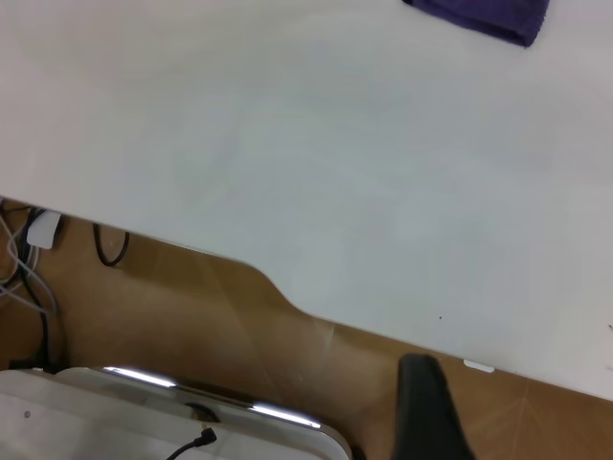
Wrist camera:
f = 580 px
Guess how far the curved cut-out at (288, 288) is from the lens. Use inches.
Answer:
17.3 inches, roughly.
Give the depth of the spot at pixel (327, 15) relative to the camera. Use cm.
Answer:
Approximately 47.2 centimeters.
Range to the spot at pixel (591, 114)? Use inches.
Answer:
That's 17.2 inches.
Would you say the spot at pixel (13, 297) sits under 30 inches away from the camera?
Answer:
no
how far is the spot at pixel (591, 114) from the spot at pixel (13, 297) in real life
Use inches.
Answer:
Around 45.3 inches.
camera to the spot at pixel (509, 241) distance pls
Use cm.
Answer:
Somewhere near 42.8 centimeters.
